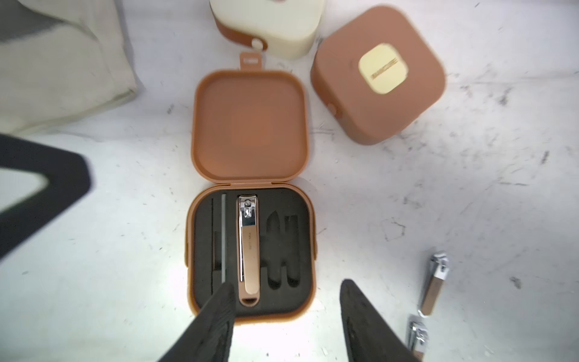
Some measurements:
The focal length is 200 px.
What's the camera depth reading for the open brown case seen at <250, 125>, in cm? No need to be exact.
Answer:
20
Estimate how far from the lens pixel <405, 160> is. In cm, please. No need to be exact.
Answer:
21
Please give distance of the open brown case seen at <250, 125> from pixel <253, 81>. In cm, please. No need to be exact.
Answer:
4
